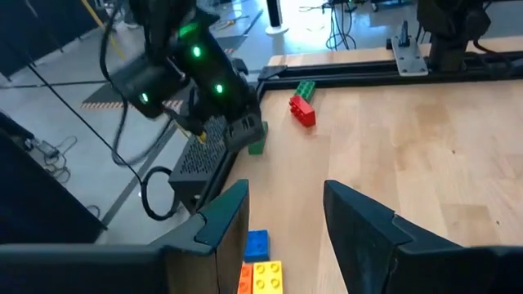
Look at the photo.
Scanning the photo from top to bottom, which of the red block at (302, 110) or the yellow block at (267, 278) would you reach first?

the red block

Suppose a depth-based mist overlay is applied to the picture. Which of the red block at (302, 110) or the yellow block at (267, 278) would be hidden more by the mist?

the red block

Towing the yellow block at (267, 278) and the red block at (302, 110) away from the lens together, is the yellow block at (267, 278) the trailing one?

yes

